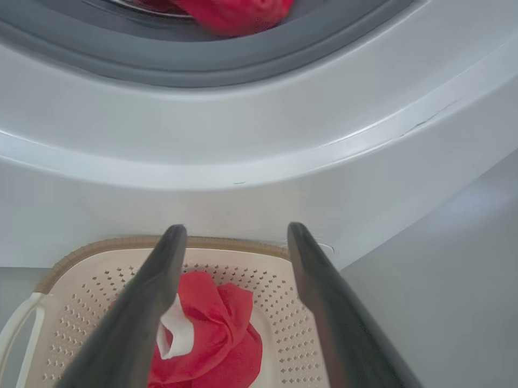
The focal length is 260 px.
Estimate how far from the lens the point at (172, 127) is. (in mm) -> I'd estimate 203 millimeters.
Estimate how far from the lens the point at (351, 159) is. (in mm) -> I'd estimate 233 millimeters.
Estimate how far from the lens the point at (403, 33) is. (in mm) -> I'd estimate 171 millimeters.
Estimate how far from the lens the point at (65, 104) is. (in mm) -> I'd estimate 174 millimeters.
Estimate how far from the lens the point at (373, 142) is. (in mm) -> I'd estimate 223 millimeters.
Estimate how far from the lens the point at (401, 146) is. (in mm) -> I'd estimate 230 millimeters.
